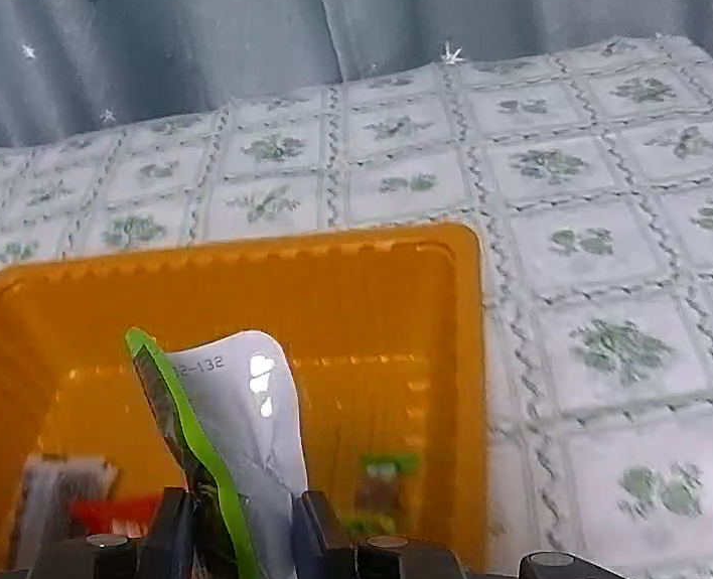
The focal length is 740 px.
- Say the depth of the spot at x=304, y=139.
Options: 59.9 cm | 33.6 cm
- 59.9 cm
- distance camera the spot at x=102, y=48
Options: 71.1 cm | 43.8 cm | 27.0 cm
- 71.1 cm
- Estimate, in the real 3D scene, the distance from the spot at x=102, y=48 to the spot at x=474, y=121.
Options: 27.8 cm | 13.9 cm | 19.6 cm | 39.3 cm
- 39.3 cm
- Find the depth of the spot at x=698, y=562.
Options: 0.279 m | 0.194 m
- 0.279 m
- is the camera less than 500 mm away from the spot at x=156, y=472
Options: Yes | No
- Yes
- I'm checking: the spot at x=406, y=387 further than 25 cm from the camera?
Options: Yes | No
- Yes
